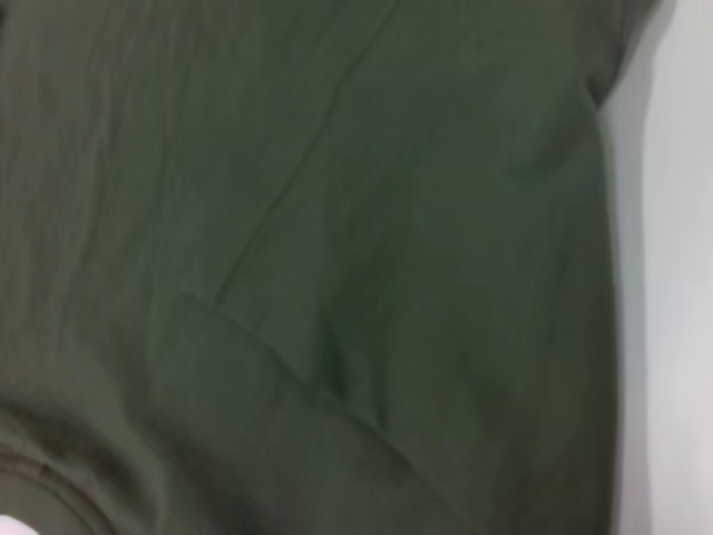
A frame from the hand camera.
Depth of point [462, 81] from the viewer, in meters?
0.252 meters
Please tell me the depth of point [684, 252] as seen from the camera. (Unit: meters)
0.209 meters
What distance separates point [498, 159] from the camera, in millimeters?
239 millimeters
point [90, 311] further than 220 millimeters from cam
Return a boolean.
true
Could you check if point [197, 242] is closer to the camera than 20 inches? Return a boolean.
true
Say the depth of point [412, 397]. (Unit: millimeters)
234 millimeters
